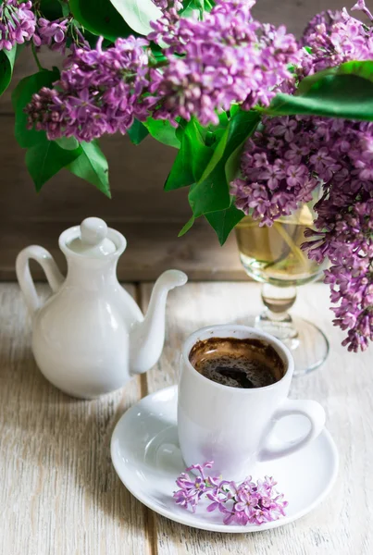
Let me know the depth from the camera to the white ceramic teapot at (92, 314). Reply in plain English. It's about 71.9 cm away.
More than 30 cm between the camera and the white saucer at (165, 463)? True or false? true
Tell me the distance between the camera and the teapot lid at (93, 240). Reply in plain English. About 70.5 cm.
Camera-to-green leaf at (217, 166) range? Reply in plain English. 60.0 cm, roughly.
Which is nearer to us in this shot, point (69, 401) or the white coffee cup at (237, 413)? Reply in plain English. The white coffee cup at (237, 413) sits closer.
